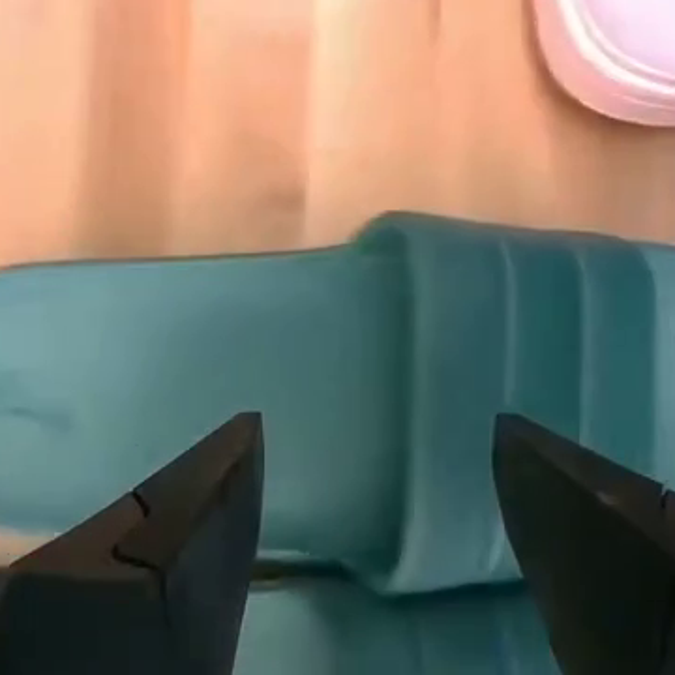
[request] Looking at this photo directly, which side of the picture is the pale pink slide located at (653, 59) on, left or right?
[reply] right
[request] Suppose a light puff of air blows the green slide located at (420, 329) slightly toward the camera's right. Do the green slide located at (420, 329) and the pale pink slide located at (653, 59) end up further apart or closer together?
[reply] closer together
[request] If you crop this photo from the bottom edge upward, is the green slide located at (420, 329) the last of the two to be cut away, compared with the pale pink slide located at (653, 59)?
[reply] no
